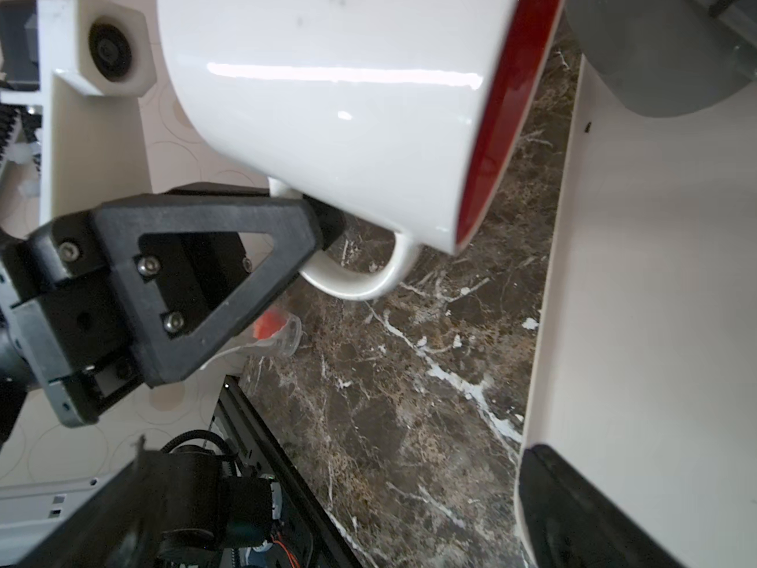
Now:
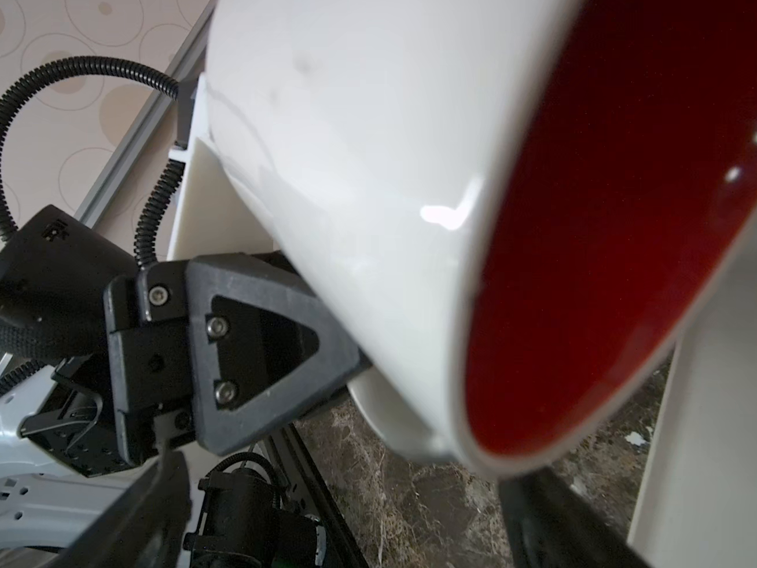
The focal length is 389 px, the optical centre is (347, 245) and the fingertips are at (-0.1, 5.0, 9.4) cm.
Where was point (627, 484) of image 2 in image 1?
[526, 367]
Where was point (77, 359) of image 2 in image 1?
out of view
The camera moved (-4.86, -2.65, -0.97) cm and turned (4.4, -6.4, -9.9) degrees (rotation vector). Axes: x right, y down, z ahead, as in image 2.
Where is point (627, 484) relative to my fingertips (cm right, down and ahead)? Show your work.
Same point in image 1: (526, 367)
Lens distortion: small
Corrected for the turn = (526, 367) rotated by (-4.4, 6.4, 9.9) degrees = (559, 445)
Parallax in x = 559 - 627 = -68 px
Pixels from centre = 559 - 347 = 212 px
Depth = (focal length * move right - pixels from centre * move ahead) / parallax = (389 * (-4.86) - 212 * (-0.97)) / (-68) = (-1890.54 - (-205.64)) / (-68) = -1684.9 / (-68) = 24.8 cm
Right of the camera ~ 17.9 cm
Down from the camera ~ 14.4 cm
Offset = (right, down, depth) - fingertips = (17.9, 14.4, 24.8) - (-0.1, 5.0, 9.4) = (18.0, 9.4, 15.4) cm
Would closing now pinch that exact spot? no
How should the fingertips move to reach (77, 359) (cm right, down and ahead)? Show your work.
Same point in image 1: out of view, so can't triangulate
Depth by eye ~ 19.8 cm
Right of the camera ~ -13.8 cm
Down from the camera ~ 5.5 cm
Offset = (right, down, depth) - fingertips = (-13.8, 5.5, 19.8) - (-0.1, 5.0, 9.4) = (-13.7, 0.5, 10.4) cm
Would closing now pinch that exact spot? no
